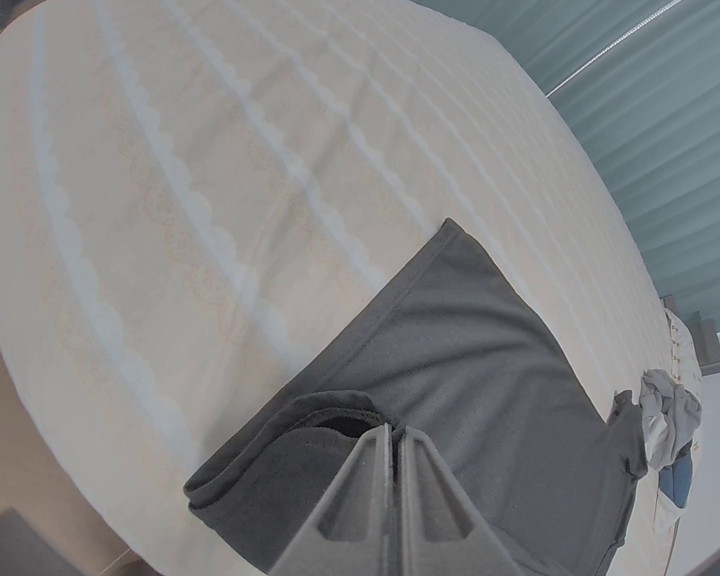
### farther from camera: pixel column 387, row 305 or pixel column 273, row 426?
Pixel column 387, row 305

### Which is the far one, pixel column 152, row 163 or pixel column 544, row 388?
Pixel column 544, row 388

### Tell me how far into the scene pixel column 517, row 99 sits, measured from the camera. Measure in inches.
Around 21.8 inches

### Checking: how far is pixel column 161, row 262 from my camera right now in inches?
Around 5.5 inches

